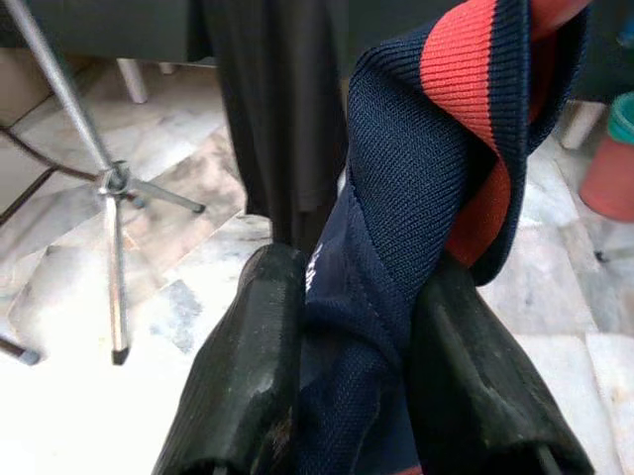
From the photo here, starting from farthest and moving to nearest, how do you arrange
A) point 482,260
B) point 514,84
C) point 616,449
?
point 616,449 → point 482,260 → point 514,84

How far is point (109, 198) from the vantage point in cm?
74.4

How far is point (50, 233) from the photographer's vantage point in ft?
3.388

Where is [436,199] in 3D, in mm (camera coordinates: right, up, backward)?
(19, 6, -67)

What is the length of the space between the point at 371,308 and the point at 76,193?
128.0 cm

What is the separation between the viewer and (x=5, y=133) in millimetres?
942

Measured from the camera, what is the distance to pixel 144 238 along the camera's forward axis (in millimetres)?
1022

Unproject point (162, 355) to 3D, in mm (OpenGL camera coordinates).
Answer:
(-325, -245, -818)

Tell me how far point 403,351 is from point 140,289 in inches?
37.84

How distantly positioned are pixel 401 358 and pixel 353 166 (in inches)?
1.43

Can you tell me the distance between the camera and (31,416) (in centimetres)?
74.9

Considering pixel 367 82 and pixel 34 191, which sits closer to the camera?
pixel 367 82

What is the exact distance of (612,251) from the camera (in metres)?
1.004

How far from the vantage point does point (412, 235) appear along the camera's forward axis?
6.7 cm

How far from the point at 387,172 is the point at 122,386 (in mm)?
871

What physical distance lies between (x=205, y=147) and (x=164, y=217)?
1.011 ft

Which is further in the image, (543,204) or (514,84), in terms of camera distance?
(543,204)

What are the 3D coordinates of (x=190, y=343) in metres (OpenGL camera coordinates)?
(-0.273, -0.224, -0.834)

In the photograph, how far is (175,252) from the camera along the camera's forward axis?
99.0cm

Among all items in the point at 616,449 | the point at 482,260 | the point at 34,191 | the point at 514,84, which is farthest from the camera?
the point at 34,191

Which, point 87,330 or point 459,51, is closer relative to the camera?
point 459,51

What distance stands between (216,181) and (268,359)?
45.67 inches

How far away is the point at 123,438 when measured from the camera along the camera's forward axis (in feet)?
2.370
